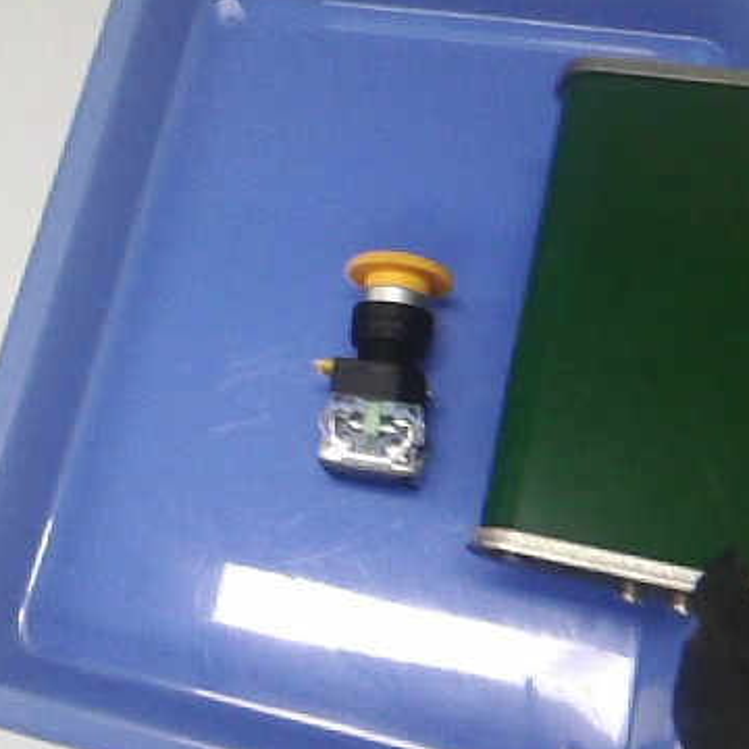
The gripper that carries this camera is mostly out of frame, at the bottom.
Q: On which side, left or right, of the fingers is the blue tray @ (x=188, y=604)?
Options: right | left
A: left
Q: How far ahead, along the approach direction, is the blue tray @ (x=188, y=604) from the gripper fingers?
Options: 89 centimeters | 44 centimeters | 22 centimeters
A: 22 centimeters
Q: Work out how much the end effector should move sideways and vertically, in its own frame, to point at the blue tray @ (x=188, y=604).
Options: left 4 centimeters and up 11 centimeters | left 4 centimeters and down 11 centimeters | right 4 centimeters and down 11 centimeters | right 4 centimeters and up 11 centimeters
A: left 4 centimeters and down 11 centimeters
